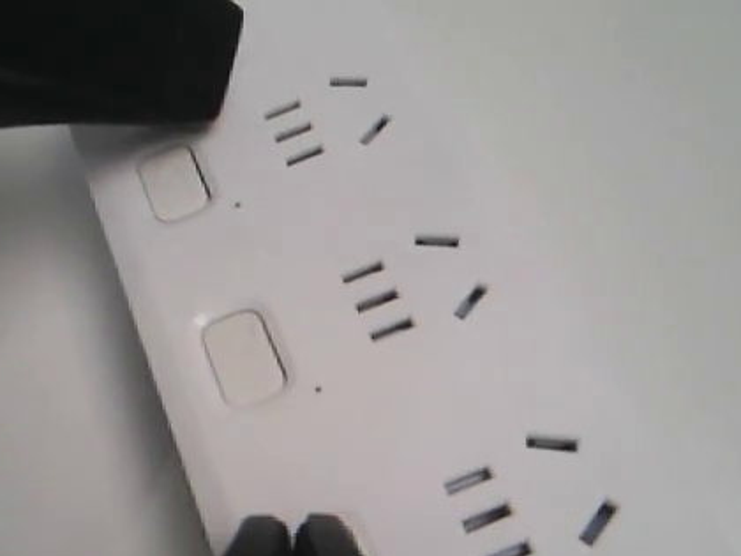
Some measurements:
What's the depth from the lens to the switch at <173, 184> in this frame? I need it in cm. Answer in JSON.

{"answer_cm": 15.5}

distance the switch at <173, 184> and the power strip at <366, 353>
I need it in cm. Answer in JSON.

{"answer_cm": 4.9}

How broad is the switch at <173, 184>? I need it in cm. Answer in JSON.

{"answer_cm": 1.0}

